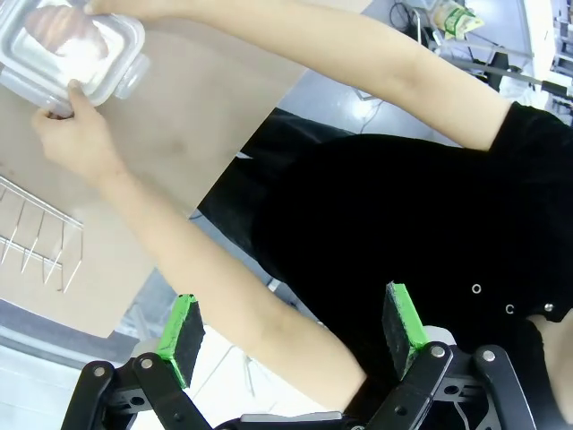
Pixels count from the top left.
When pixel <322, 21> and pixel <139, 285> are compared by distance to the camera, the closer is pixel <322, 21>.
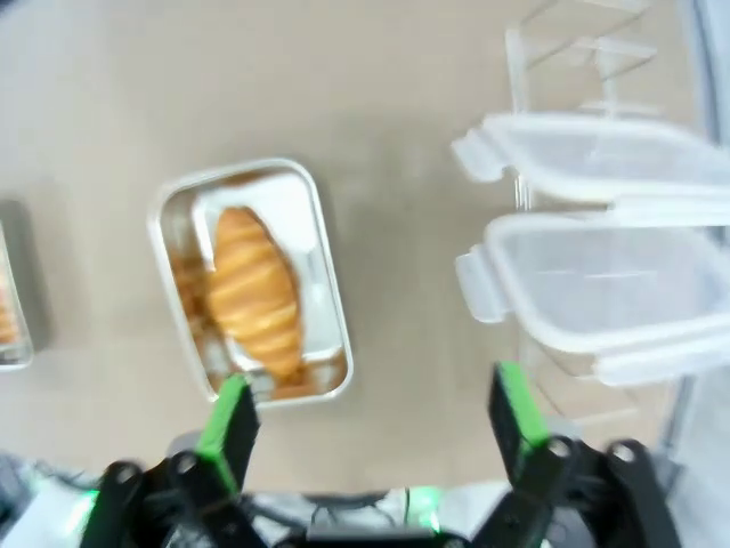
When pixel <27, 385> and pixel <266, 267> are compared by distance to the camera, the closer is pixel <266, 267>.
